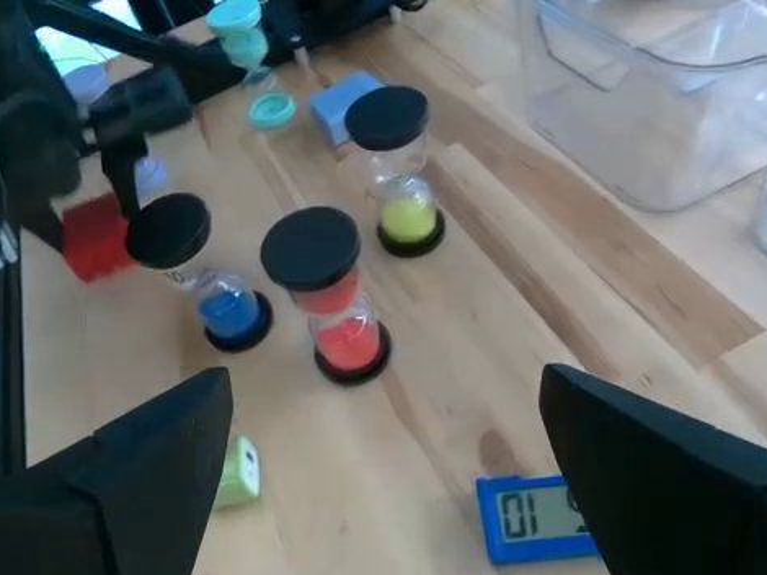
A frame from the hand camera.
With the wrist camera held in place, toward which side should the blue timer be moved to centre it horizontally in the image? left
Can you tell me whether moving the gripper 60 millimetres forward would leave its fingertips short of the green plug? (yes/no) yes
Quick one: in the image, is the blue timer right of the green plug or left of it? right
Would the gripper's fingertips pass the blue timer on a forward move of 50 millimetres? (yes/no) no
